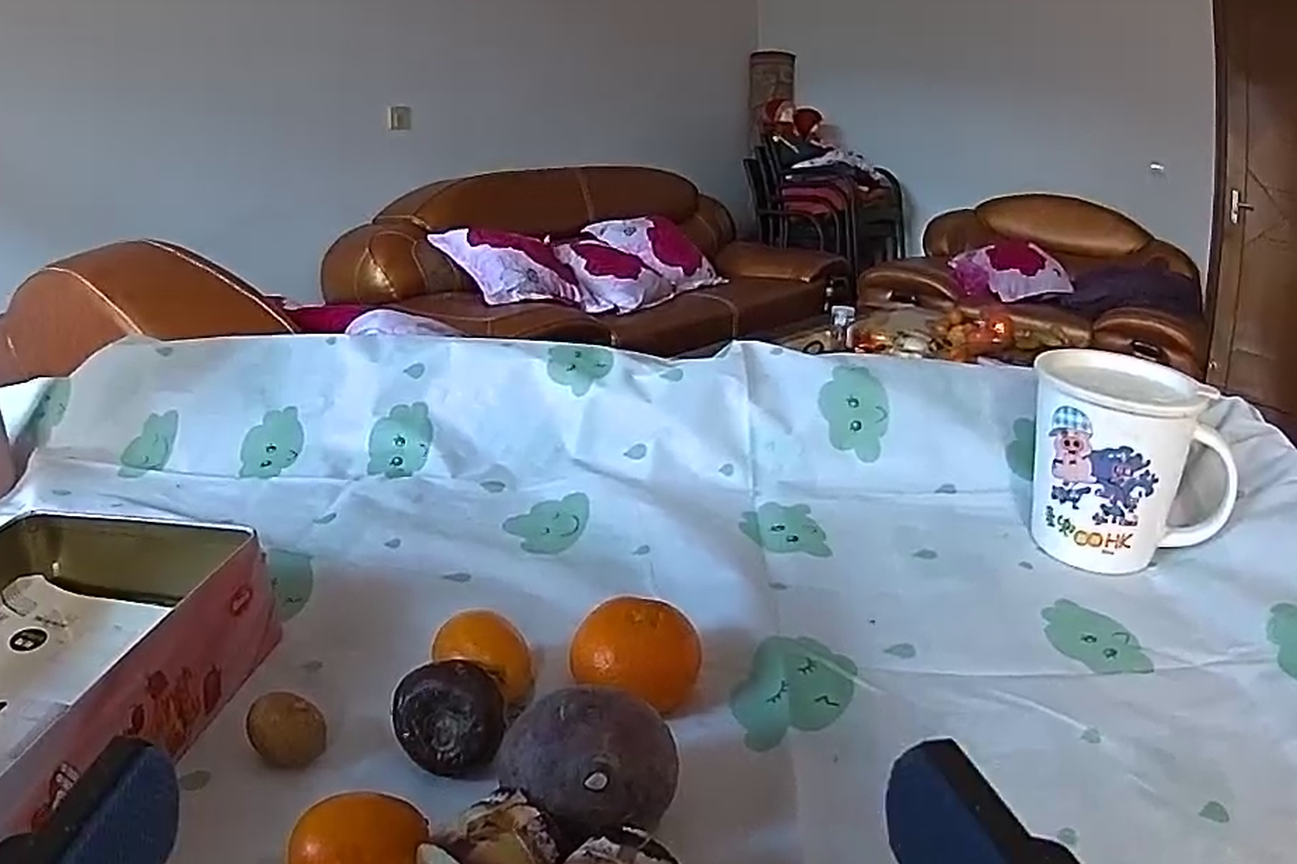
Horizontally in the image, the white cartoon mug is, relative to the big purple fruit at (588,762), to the right.
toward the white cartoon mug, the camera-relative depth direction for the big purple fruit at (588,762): farther
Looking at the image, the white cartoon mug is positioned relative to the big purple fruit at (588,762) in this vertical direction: up.
